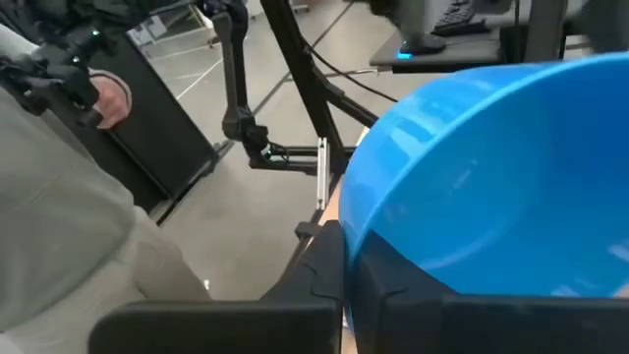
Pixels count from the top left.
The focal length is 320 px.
Of the spot at x=300, y=53 and the spot at x=228, y=135, the more distant from the viewpoint is the spot at x=228, y=135.
The z-distance from the camera to the spot at x=162, y=209 is 2.43 m.
Of the spot at x=365, y=116 and the spot at x=188, y=182, the one farther from the camera is the spot at x=188, y=182.
The range from the camera to the spot at x=152, y=54 is 4.91 m.
The distance from the camera to the spot at x=263, y=221 comes out to 2.01 m.
